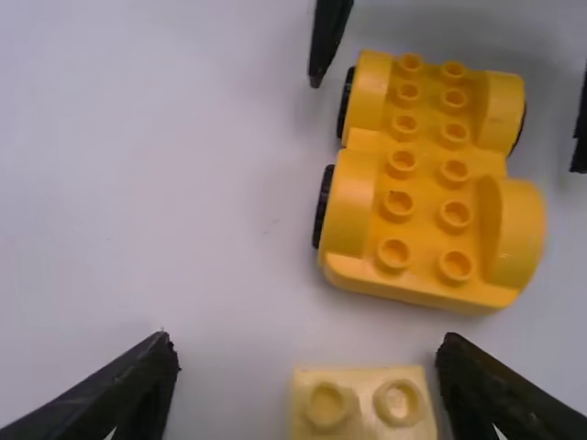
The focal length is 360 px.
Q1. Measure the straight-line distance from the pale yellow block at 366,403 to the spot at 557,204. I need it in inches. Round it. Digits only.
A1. 4

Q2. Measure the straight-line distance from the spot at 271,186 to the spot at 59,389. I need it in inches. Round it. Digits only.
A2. 3

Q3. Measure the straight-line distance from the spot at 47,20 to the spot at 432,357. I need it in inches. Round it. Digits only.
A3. 9

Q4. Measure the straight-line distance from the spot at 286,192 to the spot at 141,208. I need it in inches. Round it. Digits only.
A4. 2

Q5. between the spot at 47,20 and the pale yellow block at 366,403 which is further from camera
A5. spot at 47,20

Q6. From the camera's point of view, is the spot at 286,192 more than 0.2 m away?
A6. No.

